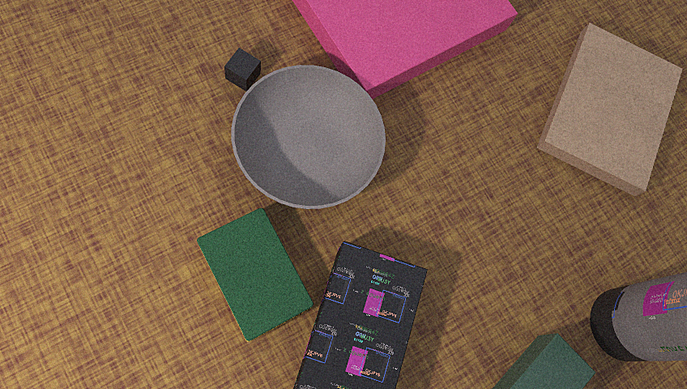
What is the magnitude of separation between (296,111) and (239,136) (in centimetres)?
7.6

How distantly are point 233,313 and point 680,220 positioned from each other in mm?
506

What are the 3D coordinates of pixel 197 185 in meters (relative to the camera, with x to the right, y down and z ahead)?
(-0.149, -0.009, 0.597)

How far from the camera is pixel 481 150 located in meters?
0.655

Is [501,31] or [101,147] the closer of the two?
[101,147]

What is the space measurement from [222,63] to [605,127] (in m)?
0.433

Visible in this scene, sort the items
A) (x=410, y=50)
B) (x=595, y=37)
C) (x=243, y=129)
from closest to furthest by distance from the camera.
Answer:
(x=243, y=129) < (x=410, y=50) < (x=595, y=37)

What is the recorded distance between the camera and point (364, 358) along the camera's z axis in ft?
1.749

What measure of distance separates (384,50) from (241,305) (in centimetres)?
30.6

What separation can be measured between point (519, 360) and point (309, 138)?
1.023ft

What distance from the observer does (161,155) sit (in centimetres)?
60.1

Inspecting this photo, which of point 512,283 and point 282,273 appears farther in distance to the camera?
point 512,283

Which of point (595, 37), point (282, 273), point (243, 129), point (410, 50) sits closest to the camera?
point (282, 273)

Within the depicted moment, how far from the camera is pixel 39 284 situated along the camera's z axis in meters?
0.549

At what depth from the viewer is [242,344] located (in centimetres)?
56.0

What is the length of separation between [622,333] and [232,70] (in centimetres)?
46.7

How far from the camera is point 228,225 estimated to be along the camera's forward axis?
1.841 feet

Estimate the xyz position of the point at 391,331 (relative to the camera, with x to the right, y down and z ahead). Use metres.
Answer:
(0.045, 0.127, 0.543)

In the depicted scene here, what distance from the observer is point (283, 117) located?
24.64 inches

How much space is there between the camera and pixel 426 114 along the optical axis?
0.658 meters

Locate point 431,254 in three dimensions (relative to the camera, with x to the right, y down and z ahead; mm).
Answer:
(92, 62, 612)

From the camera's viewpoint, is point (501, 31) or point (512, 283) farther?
point (501, 31)

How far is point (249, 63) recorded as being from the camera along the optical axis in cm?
61.4
